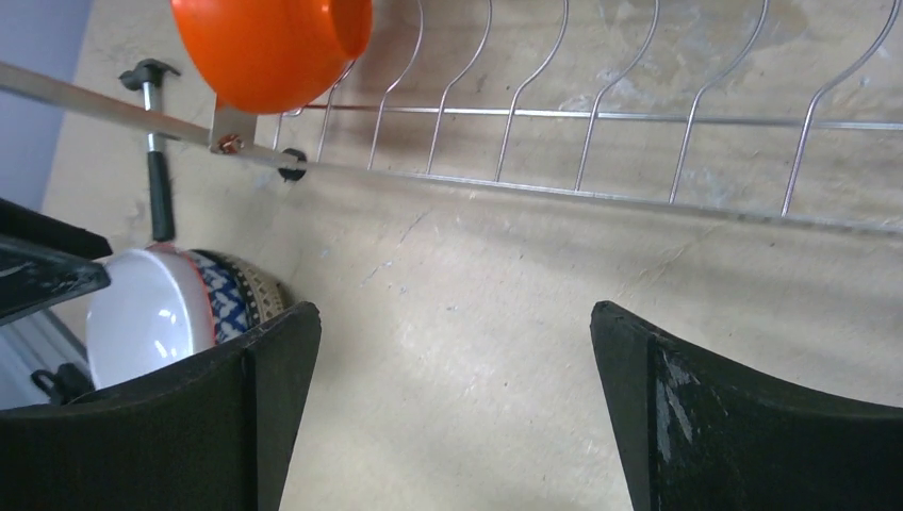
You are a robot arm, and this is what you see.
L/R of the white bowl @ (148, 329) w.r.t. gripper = left
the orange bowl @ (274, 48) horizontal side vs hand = left
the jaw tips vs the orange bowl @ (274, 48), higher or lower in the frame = lower
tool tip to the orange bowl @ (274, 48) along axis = 4.7in
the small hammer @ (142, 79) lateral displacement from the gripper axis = left: 11.2in
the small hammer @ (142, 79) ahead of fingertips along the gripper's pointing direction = 11.9in
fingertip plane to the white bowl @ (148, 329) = 2.8in
